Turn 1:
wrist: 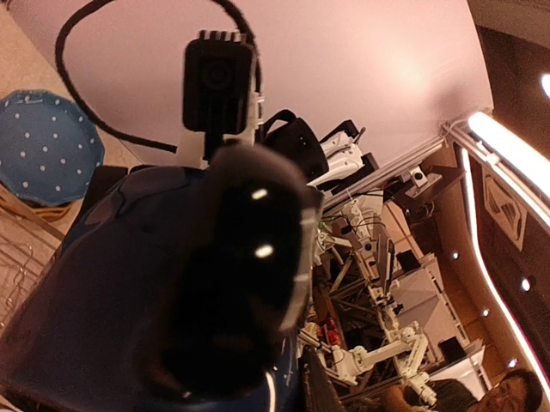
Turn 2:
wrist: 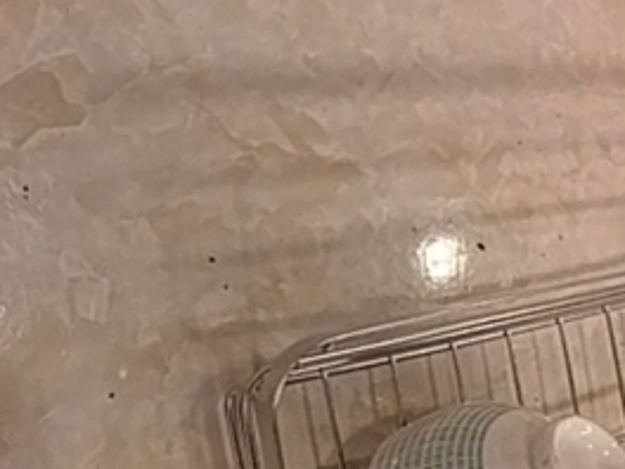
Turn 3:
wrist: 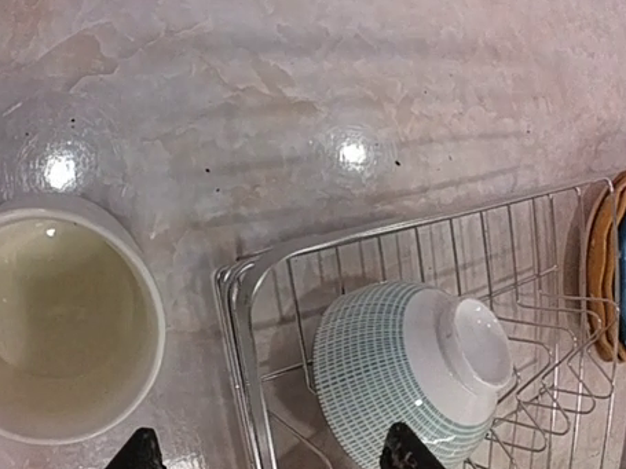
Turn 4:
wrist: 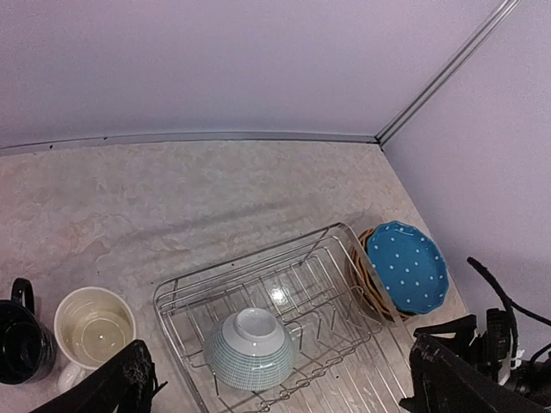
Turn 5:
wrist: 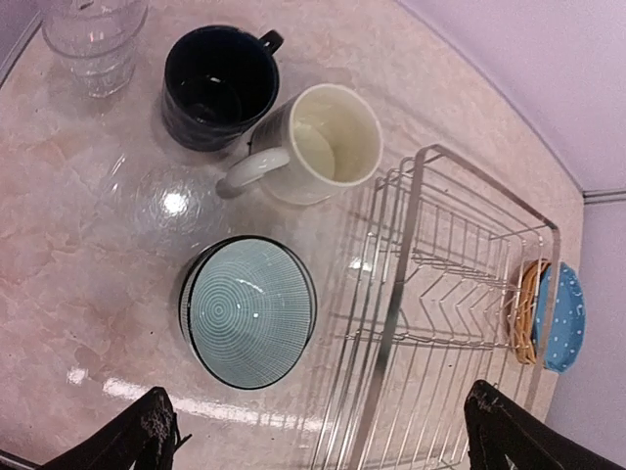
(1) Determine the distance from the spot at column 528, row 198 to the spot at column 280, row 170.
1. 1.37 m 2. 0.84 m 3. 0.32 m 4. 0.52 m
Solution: 4
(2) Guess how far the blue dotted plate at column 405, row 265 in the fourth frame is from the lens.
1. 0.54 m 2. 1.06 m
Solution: 1
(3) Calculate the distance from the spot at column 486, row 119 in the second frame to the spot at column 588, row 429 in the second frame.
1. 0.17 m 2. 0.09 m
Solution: 1
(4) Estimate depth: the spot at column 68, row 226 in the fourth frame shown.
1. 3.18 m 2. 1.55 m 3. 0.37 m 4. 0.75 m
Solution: 3
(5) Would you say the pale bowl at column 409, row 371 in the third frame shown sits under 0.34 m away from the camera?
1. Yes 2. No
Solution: 1
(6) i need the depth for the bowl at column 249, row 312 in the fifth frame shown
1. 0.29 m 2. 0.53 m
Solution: 1
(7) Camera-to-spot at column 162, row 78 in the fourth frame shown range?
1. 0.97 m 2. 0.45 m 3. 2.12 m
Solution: 2
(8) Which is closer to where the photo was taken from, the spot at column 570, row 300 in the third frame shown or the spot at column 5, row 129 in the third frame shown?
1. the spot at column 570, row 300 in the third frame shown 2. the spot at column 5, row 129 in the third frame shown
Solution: 2
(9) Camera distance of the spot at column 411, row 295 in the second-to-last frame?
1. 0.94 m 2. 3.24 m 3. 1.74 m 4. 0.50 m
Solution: 4
